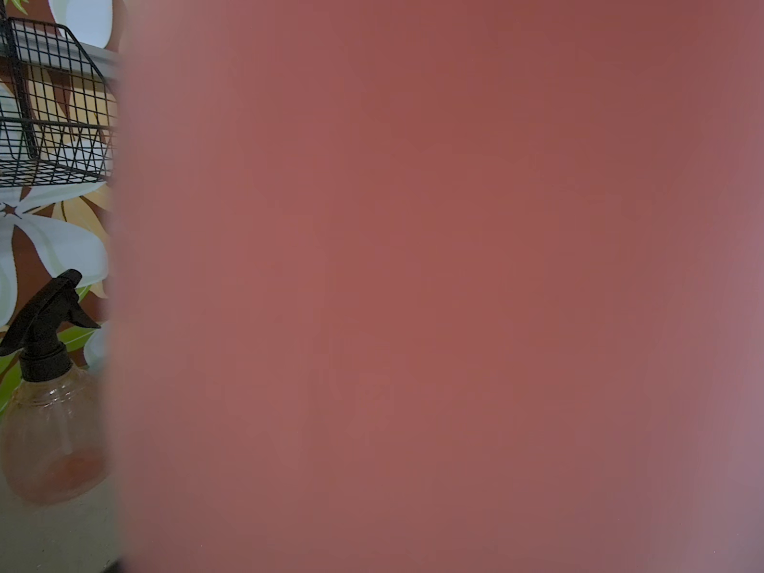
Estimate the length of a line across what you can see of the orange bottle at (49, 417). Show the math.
Physical size ≈ 19.7 cm
Endpoints: (42, 288), (55, 504)
Apparent size = √((55 - 42)² + (504 - 288)²) = 216 px
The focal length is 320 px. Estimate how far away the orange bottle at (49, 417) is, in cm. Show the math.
Depth = focal length · physical size / apparent size = 320 · 19.7 / 216 = 29.2 cm
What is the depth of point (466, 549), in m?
0.065
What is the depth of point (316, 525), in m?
0.057
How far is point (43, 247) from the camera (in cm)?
41.3
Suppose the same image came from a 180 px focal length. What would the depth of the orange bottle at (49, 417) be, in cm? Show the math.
Depth = focal length · physical size / apparent size = 180 · 19.7 / 216 = 16.4 cm
